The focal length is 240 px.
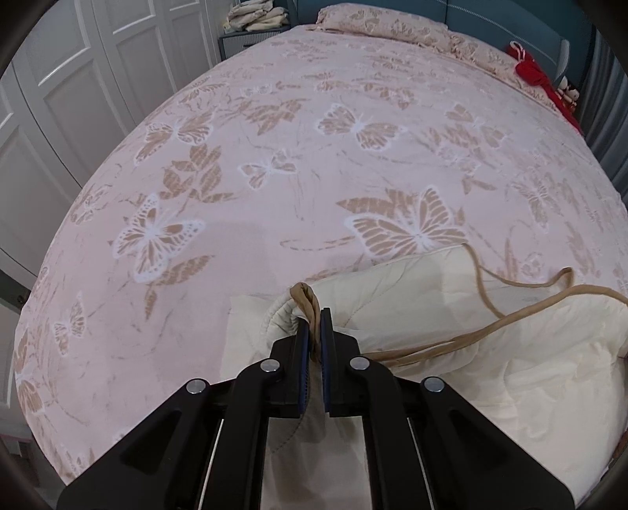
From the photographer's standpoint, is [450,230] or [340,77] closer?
[450,230]

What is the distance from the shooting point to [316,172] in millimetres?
259

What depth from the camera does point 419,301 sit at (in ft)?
0.62

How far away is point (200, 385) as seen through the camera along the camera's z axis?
0.06 meters

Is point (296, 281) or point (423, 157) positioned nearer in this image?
point (296, 281)

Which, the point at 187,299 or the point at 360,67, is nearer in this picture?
the point at 187,299

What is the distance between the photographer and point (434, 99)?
38.4cm

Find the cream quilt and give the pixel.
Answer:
(491,353)

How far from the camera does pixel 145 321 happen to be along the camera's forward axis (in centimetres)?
17.2

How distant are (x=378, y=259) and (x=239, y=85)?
0.45 meters

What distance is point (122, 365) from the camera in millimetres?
148

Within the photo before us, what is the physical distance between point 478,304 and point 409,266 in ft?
0.25

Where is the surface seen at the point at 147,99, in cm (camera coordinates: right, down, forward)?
(-79.4, -74.4, 77.1)

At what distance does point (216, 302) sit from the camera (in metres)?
0.18

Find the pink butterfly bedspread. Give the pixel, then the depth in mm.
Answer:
[274,157], 271 mm

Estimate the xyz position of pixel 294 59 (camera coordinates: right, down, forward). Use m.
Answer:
(-0.050, -0.526, 0.491)

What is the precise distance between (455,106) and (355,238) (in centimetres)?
43.7

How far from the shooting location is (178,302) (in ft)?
0.60

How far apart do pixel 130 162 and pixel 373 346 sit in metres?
0.41
